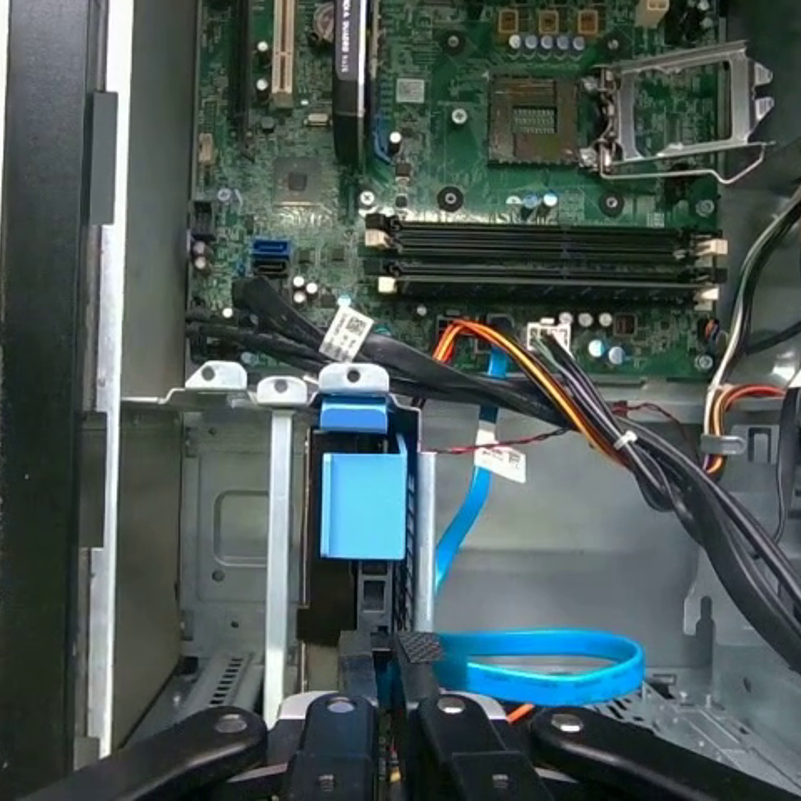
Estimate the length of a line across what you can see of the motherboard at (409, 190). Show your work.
True size: about 24.1 cm
Edges: (194, 190), (716, 190)
Size in the image = 716 - 194 = 522 px
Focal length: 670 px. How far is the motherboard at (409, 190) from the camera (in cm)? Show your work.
Distance from the camera = focal length * true size / size in the image = 670 * 24.1 / 522 = 30.9 cm
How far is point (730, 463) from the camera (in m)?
0.275
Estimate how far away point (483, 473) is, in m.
0.253
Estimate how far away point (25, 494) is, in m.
0.149
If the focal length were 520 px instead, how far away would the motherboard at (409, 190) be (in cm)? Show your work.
Distance from the camera = focal length * true size / size in the image = 520 * 24.1 / 522 = 24.0 cm
